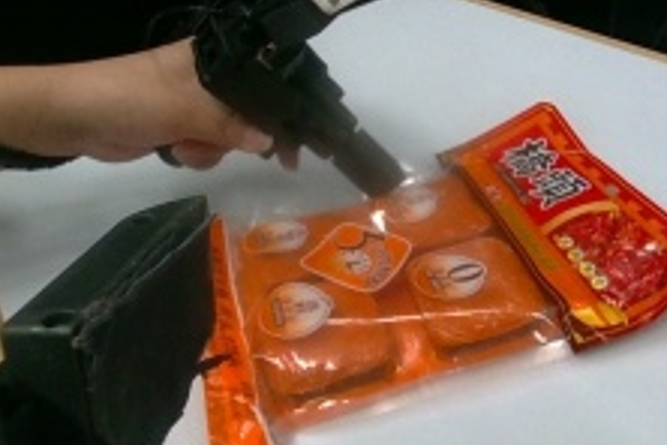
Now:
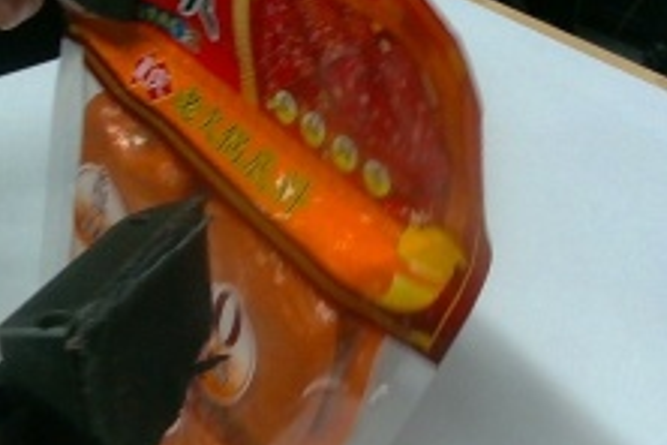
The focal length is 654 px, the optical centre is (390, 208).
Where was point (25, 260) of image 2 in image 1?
hidden
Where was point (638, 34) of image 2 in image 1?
out of view
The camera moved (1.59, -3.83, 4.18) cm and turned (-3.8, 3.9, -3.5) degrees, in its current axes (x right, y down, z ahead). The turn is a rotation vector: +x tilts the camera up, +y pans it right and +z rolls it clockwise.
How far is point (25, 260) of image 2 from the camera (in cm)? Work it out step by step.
Match in image 1: hidden, so can't triangulate
Depth ≈ 36.3 cm
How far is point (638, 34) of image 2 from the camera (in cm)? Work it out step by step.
Match in image 1: out of view, so can't triangulate
Depth ≈ 160.0 cm
